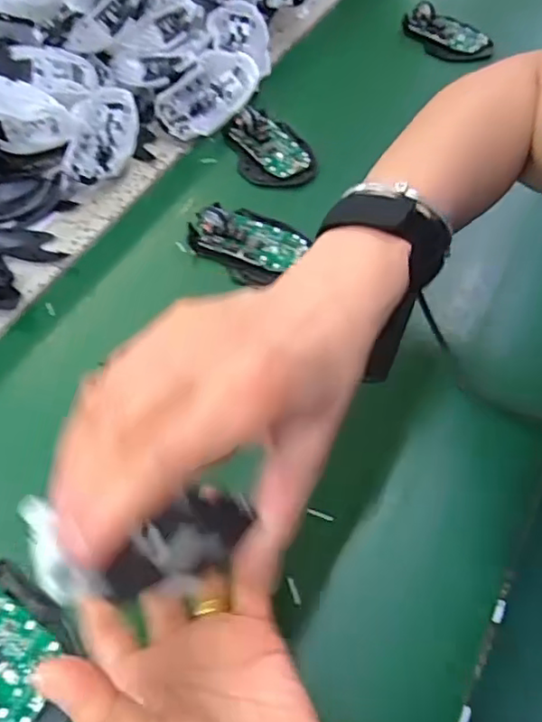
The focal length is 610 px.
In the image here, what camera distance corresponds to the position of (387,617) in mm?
385

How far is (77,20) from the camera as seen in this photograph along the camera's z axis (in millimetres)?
567

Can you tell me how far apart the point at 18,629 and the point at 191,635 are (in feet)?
0.414

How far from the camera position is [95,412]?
227 mm

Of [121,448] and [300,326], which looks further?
[300,326]

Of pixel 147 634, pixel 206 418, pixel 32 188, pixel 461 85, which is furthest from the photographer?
pixel 32 188

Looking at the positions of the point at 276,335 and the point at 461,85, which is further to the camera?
the point at 461,85

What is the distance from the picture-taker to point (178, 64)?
0.604m

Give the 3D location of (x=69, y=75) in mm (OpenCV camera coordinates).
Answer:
(-202, -286, 579)

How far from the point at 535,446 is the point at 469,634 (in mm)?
127

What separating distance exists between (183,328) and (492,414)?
0.926 ft

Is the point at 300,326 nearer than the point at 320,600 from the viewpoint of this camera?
Yes

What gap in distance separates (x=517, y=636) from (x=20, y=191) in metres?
0.520

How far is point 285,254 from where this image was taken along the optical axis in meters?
0.509

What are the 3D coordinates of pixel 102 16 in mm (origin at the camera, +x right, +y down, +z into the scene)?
(-167, -342, 568)

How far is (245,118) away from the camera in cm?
58.8

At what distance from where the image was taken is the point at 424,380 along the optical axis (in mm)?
463

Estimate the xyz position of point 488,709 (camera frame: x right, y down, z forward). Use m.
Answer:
(0.115, 0.183, 0.352)

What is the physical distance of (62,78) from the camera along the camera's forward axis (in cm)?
57.5

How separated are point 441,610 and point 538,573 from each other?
0.062 meters

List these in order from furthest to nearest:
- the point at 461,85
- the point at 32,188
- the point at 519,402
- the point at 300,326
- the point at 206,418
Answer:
the point at 32,188, the point at 519,402, the point at 461,85, the point at 300,326, the point at 206,418

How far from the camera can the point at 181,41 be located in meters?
0.608

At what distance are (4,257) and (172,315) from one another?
0.344 meters
